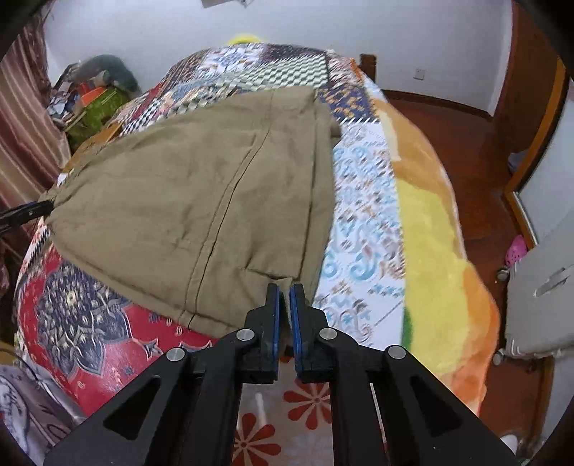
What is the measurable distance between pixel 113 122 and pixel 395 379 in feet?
4.126

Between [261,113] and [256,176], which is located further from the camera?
[261,113]

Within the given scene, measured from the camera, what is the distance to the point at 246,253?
0.138 m

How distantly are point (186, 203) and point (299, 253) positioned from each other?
0.091m

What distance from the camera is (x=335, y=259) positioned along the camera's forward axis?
157 mm

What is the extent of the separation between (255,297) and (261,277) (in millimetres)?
13

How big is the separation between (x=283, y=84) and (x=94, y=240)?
443 millimetres

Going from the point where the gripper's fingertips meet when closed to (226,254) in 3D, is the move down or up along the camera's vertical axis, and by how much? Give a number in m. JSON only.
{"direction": "up", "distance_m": 0.026}

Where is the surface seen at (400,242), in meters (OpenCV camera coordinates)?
(0.095, 0.004, 0.157)

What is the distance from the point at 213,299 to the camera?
0.122 m

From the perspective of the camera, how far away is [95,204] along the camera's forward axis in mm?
151

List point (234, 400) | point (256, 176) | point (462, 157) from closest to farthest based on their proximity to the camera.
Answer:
1. point (234, 400)
2. point (256, 176)
3. point (462, 157)

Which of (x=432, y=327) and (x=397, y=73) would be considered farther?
(x=397, y=73)

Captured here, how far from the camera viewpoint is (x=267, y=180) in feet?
0.588

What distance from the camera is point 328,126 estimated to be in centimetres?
23.1

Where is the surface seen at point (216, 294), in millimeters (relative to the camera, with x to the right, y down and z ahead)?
(-38, 33, 124)

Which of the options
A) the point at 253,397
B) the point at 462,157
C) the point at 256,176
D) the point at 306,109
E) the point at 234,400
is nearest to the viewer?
the point at 234,400

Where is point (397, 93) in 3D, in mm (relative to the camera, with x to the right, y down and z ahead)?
(890, -1095, 1246)

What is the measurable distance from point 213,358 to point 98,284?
11.1 cm

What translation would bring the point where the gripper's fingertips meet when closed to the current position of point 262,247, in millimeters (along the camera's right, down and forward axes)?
(-13, -30, 13)

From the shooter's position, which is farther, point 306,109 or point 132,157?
point 306,109

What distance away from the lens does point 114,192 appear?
15.8 centimetres

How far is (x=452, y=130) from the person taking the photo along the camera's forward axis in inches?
42.65

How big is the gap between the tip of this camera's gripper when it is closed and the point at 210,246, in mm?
56

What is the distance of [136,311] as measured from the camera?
108mm

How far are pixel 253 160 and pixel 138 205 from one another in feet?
0.359

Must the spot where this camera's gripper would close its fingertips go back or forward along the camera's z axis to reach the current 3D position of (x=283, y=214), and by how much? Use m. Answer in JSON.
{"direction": "forward", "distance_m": 0.031}
